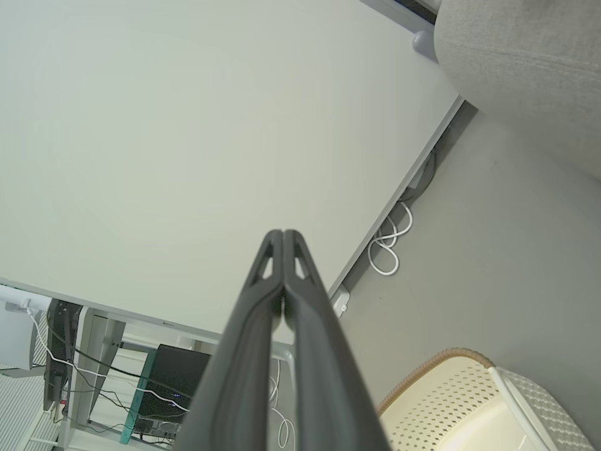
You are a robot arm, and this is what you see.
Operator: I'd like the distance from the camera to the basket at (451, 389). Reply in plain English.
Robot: I'd say 472 millimeters.
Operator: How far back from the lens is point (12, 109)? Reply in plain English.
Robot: The depth is 572 millimeters.
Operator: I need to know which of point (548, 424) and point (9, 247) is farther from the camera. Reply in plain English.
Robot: My answer is point (9, 247).
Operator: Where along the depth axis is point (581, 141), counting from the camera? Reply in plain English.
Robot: It's 236 millimeters away.
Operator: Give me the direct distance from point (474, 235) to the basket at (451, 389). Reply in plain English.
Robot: About 307 millimeters apart.
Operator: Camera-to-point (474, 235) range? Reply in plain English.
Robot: I'd say 633 millimeters.
